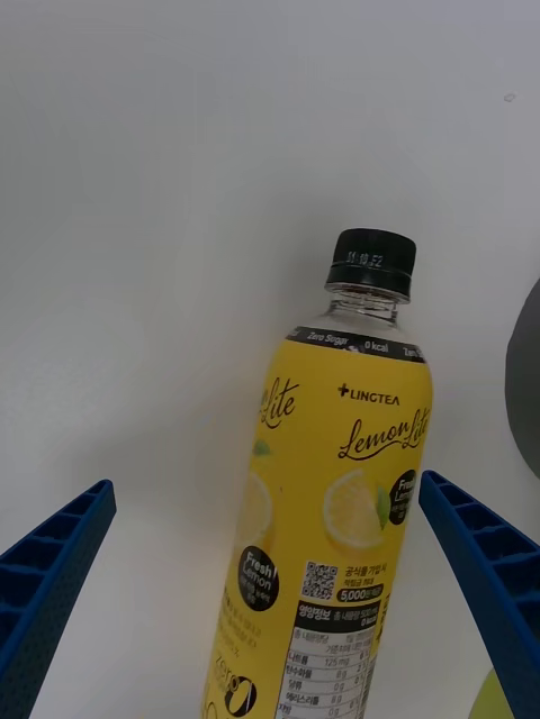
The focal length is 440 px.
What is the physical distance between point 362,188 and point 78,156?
11.9cm

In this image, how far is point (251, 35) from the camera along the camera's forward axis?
17.8 centimetres

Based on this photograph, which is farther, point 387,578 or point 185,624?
point 185,624

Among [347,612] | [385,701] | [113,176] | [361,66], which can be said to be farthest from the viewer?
[385,701]

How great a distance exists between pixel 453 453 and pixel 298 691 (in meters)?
0.134

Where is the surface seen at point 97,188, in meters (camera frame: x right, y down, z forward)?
(-0.066, -0.066, 0.169)

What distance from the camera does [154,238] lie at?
177 mm

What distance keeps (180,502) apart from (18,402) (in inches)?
3.04

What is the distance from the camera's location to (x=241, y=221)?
0.185 metres

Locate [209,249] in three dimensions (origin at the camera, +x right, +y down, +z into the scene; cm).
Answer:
(-2.4, -4.6, 18.3)

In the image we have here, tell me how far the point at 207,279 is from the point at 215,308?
13mm

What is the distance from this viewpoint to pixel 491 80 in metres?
0.210

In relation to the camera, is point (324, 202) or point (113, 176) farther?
point (324, 202)

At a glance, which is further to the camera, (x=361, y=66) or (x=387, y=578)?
(x=361, y=66)

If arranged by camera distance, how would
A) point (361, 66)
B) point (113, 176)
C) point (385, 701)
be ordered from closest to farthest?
point (113, 176)
point (361, 66)
point (385, 701)

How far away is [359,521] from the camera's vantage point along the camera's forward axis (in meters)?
0.143

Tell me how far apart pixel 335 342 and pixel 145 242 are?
0.087 metres

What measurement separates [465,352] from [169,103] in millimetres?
177

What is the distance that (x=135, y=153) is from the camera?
0.171 m

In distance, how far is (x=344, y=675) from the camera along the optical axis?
14.8 cm

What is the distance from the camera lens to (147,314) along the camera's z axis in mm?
179

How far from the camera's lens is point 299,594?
14.4 centimetres

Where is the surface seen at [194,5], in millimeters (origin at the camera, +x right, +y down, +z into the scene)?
(-29, -140, 171)
